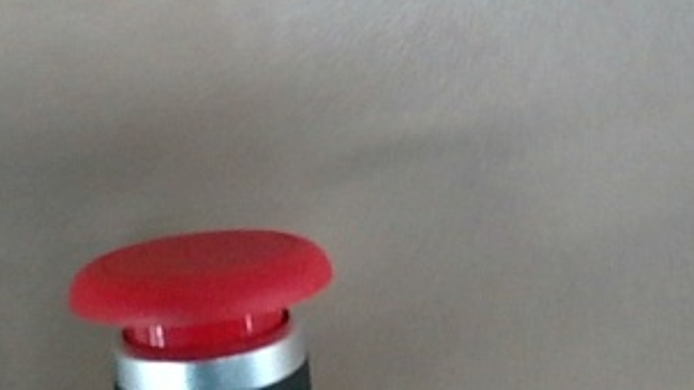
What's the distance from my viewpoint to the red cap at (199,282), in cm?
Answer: 13.1 centimetres
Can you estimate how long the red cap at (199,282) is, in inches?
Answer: 1.5 inches
